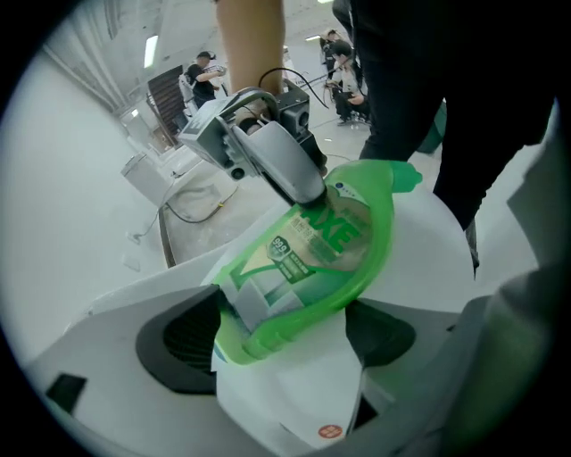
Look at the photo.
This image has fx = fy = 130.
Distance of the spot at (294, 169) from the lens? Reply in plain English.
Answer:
The spot at (294, 169) appears at a camera distance of 9.9 centimetres.
